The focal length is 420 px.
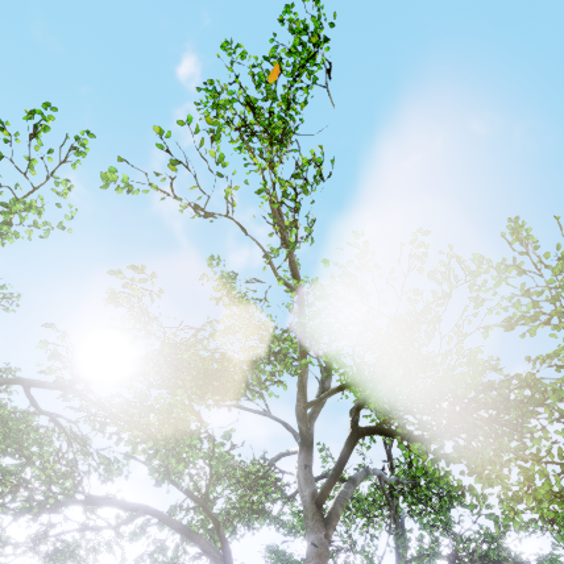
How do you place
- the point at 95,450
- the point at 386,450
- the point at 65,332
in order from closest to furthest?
the point at 65,332 < the point at 95,450 < the point at 386,450

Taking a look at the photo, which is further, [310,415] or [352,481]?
[310,415]

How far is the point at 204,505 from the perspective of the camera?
6.92 meters

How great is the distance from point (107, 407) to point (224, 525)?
532 centimetres

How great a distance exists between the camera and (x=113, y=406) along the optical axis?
17.1 feet

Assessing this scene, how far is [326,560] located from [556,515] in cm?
479

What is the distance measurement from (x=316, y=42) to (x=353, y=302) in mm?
5120

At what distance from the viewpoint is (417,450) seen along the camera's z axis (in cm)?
632

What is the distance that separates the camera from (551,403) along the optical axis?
18.3 ft

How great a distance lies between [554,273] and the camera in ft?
18.8

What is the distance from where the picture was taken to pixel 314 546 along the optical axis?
6277 millimetres

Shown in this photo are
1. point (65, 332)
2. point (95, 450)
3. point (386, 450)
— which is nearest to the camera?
point (65, 332)

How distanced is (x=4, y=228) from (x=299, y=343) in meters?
6.05

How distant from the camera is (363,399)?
7.41 m

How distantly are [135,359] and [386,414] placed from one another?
5.09 meters

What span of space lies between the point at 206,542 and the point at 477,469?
16.7 feet

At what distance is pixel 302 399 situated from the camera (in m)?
8.77

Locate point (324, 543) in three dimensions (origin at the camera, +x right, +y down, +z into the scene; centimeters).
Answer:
(68, 421, 634)

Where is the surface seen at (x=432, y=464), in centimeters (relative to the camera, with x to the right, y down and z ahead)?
(220, 269, 593)

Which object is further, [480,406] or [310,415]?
[310,415]

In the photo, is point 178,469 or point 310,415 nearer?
point 178,469

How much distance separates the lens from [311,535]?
6453 millimetres

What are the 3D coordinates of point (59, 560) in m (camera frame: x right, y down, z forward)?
(-6.48, 8.16, 11.43)
